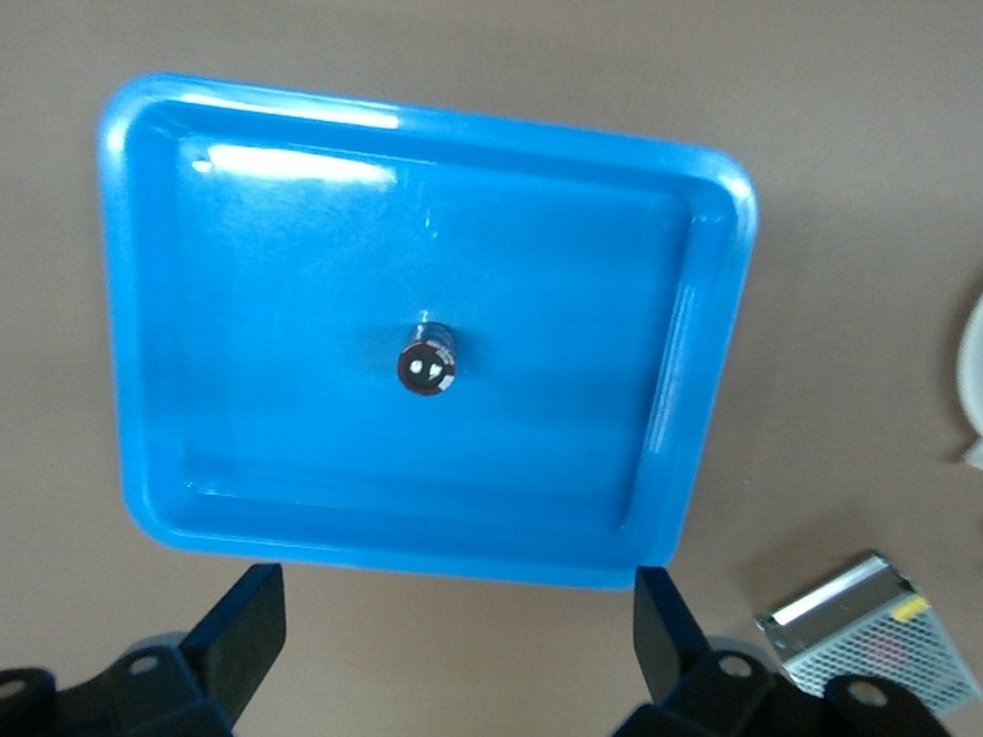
Input: How wide is the tray at x=386, y=558 from the gripper's point of view (inches)?
Output: Roughly 13.1 inches
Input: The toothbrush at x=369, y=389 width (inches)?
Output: Not in this picture
